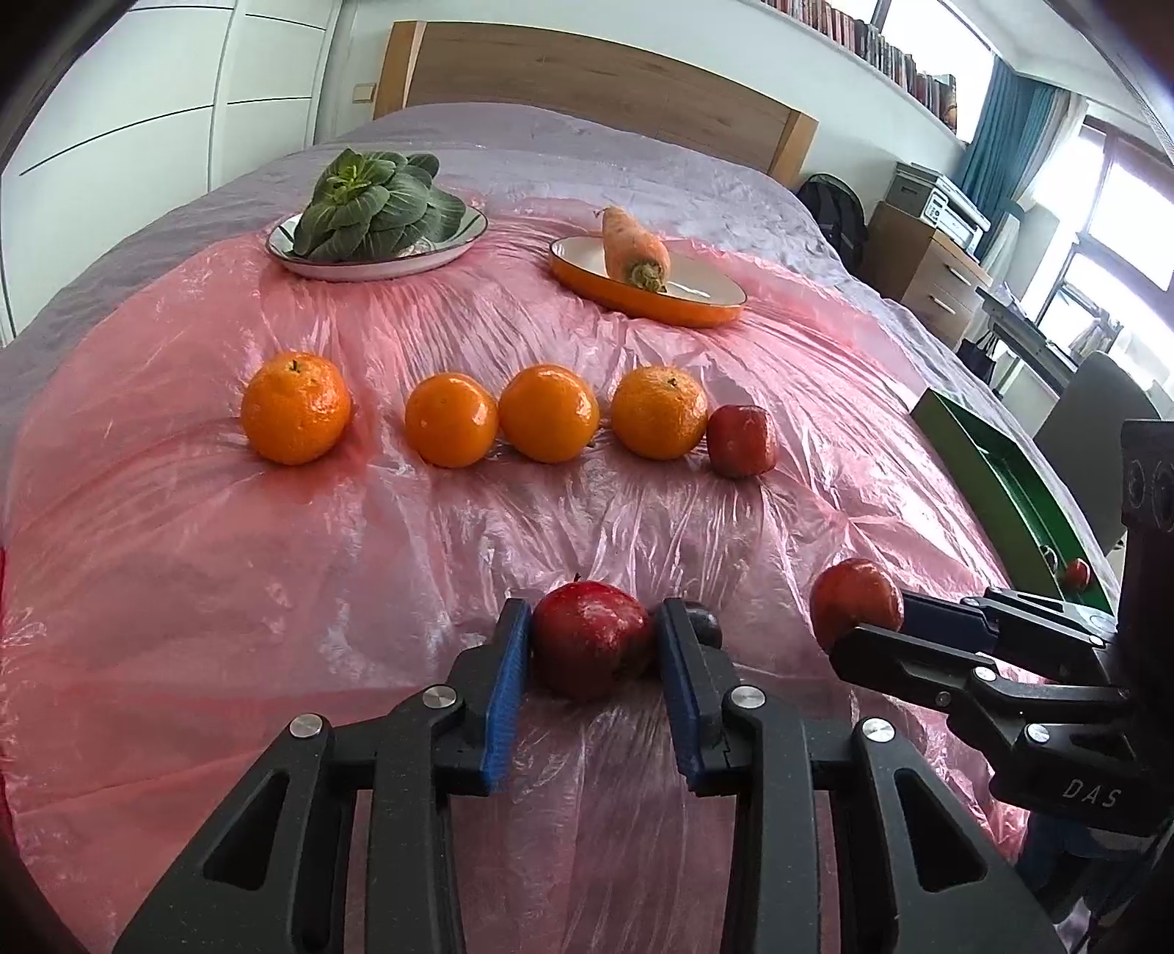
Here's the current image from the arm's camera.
need width of the dark red apple at [590, 645]
A. 33mm
B. 16mm
A. 33mm
